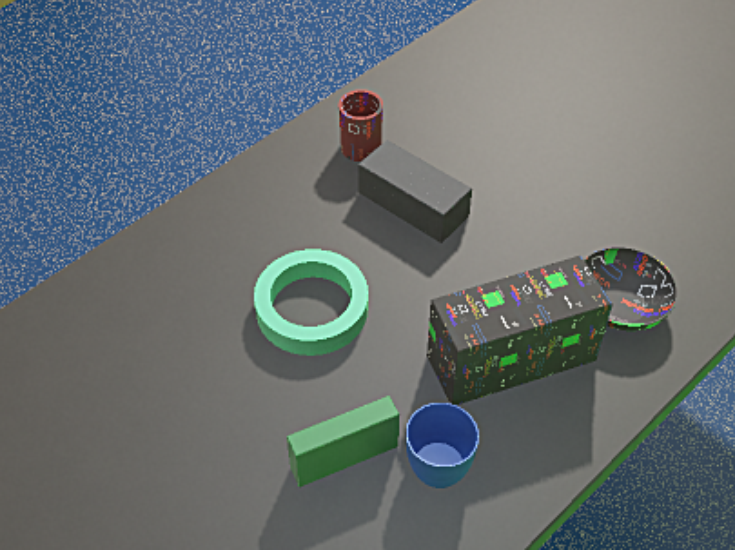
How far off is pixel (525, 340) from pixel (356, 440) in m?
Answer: 0.162 meters
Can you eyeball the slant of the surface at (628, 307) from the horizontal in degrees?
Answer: 0°
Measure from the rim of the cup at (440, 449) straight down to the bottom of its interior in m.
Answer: 0.050 meters
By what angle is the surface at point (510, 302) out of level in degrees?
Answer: 0°
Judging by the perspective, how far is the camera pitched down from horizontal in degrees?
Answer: 52°
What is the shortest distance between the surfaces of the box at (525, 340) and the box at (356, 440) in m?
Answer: 0.059 meters
